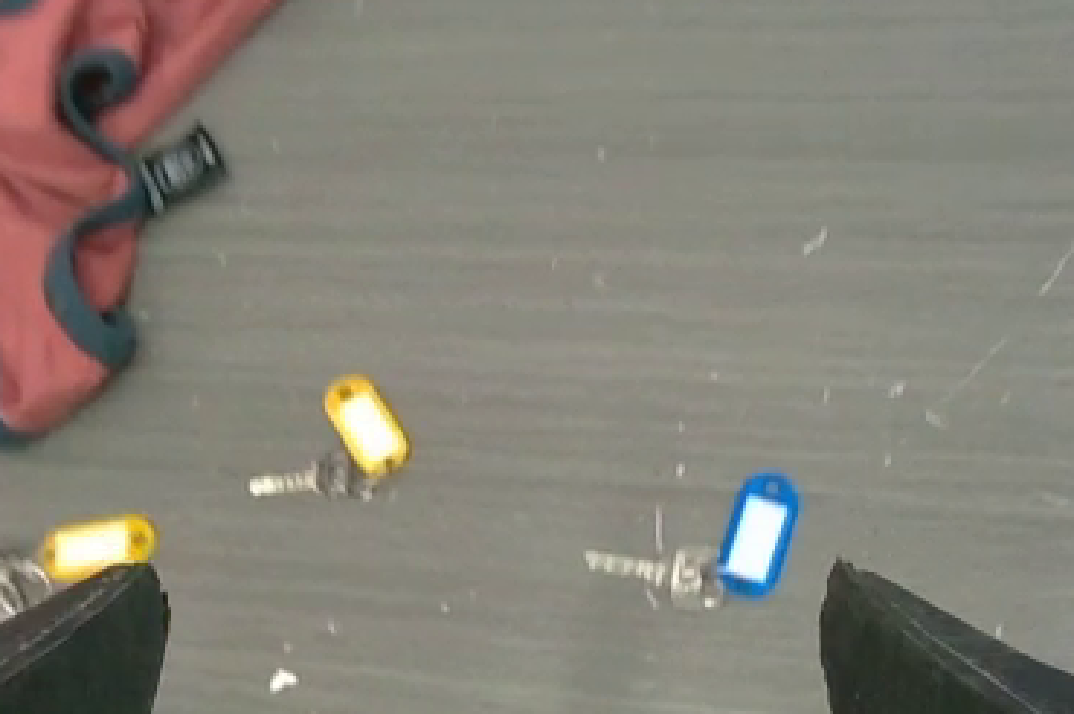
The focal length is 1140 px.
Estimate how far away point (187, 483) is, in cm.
47.2
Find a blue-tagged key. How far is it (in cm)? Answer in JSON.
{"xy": [761, 523], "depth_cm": 41.4}
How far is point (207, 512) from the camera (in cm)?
46.5
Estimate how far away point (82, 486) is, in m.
0.481
